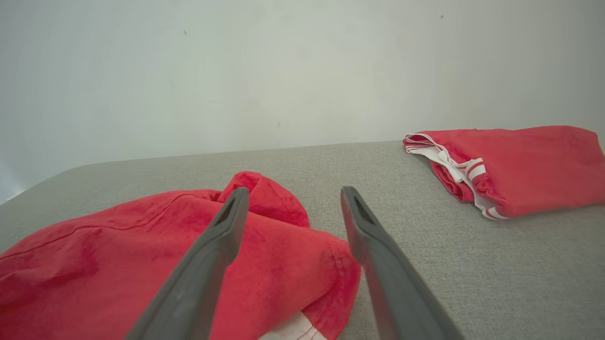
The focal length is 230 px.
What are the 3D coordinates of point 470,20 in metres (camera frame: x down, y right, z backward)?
(-0.348, 0.345, -0.455)

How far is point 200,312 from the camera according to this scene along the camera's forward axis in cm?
6.1

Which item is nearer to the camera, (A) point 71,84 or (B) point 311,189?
(B) point 311,189

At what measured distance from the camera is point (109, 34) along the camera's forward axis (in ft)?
1.83

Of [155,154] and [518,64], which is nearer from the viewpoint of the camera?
[518,64]

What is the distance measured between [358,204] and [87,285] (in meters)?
0.24

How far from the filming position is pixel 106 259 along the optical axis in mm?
195

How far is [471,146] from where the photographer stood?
0.999 feet

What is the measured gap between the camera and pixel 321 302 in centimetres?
16.5

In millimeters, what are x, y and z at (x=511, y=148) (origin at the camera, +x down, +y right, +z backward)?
(-52, 268, -286)

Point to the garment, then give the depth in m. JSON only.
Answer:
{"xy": [142, 236], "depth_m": 0.208}

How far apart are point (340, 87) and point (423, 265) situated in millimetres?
476

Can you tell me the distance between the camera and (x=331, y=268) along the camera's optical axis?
16.2 cm

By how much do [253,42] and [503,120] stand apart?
2.042 ft

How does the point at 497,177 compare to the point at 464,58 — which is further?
the point at 464,58

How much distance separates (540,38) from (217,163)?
70.8cm

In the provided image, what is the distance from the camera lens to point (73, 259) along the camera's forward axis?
189 mm

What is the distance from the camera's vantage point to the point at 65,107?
68.0cm
